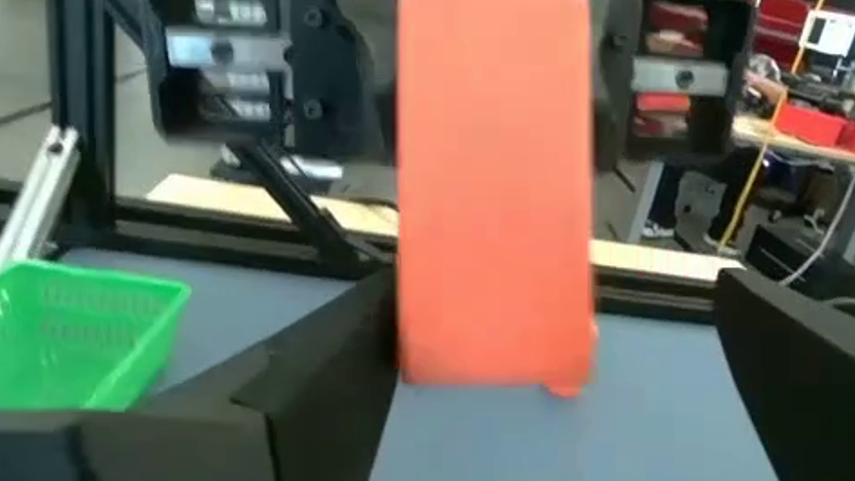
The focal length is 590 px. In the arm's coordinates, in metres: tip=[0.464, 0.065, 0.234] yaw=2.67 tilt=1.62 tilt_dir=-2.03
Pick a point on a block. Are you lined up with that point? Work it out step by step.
Block: pixel (492, 172)
Spot straight below the gripper: below the image
Offset right in the image ≈ -0.016 m
Offset up in the image ≈ -0.010 m (measured in the arm's xy plane; from this camera angle, the point appears above the landing spot)
Image right, in the arm's axes = (cos(yaw), sin(yaw)) = (cos(2.67), sin(2.67)) = (-0.891, 0.454)
Image up, in the arm's axes = (-sin(yaw), cos(yaw)) = (-0.454, -0.891)
Move = offset right × image right + offset up × image up = -0.016 × (-0.891, 0.454) + (-0.010) × (-0.454, -0.891) = (0.019, 0.002) m
New position = tip + move = (0.464, 0.065) + (0.019, 0.002) = (0.483, 0.067) m
Distance to move = √(0.019² + 0.002²) = 0.019 m
Lined up (within 0.02 m)? 0.019 < 0.02, so yes
